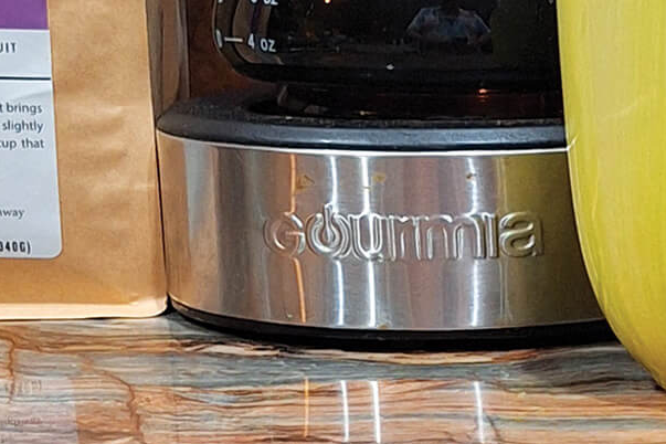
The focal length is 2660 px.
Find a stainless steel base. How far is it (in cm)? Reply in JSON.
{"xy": [369, 223], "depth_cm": 63.5}
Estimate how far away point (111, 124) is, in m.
0.70
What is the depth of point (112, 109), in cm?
70.3
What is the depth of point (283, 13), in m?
0.66
